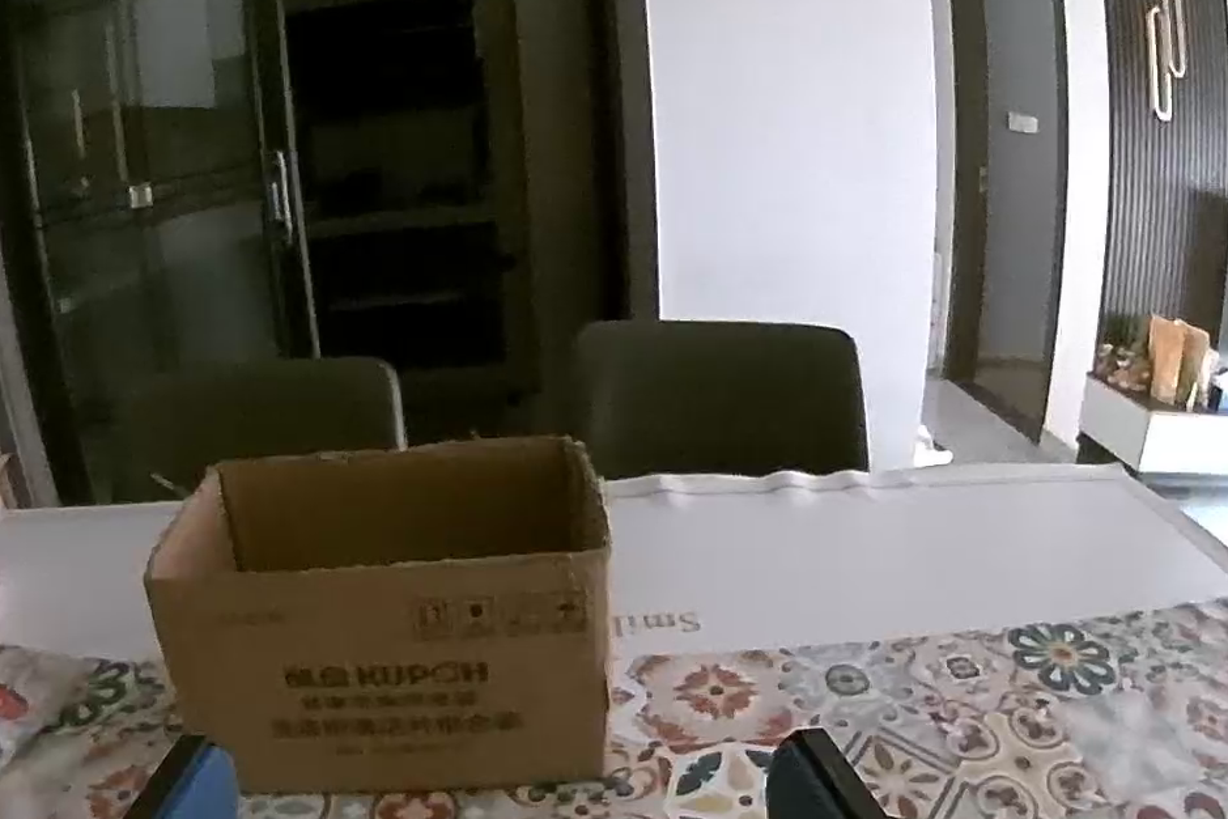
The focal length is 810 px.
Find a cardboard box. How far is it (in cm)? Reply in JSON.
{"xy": [366, 620], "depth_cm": 37.8}
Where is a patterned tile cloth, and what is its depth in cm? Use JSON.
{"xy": [1143, 768], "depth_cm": 36.7}
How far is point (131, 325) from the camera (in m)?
1.70
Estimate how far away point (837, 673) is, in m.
0.50
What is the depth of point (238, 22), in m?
1.38
